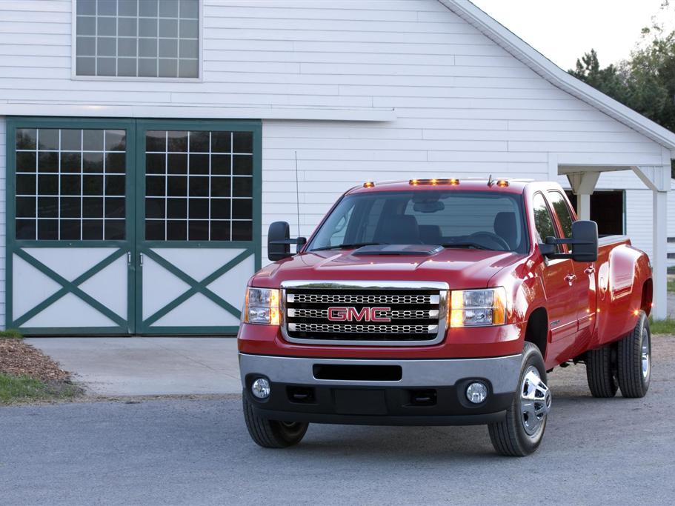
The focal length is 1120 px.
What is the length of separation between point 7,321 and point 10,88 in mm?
3135

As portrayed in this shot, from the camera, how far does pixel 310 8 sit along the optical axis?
15.7 metres

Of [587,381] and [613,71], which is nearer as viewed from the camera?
[587,381]

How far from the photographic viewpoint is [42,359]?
41.3ft

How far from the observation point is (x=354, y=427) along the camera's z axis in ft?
29.2

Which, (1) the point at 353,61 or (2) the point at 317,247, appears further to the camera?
(1) the point at 353,61

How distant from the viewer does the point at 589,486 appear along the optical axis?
6.66 m

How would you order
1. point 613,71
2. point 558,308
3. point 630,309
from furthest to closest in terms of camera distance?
point 613,71
point 630,309
point 558,308

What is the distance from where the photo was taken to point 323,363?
7.11 metres

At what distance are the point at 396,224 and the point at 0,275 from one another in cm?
832

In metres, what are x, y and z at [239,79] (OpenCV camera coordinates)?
(-1.36, -2.40, 15.58)

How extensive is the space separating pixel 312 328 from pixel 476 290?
1.09 metres

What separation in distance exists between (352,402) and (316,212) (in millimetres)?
8742

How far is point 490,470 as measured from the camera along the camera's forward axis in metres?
7.15

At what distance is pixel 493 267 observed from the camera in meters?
7.35

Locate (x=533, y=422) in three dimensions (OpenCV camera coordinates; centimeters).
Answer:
(132, 114, 755)

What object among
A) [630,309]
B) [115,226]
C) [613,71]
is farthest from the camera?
[613,71]

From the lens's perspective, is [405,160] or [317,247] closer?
[317,247]

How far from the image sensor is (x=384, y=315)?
23.2ft

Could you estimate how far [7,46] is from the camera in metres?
15.1

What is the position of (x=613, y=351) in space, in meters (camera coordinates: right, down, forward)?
(2.53, 0.90, 10.27)

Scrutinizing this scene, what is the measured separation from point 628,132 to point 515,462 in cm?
996

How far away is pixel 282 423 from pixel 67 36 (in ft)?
29.3
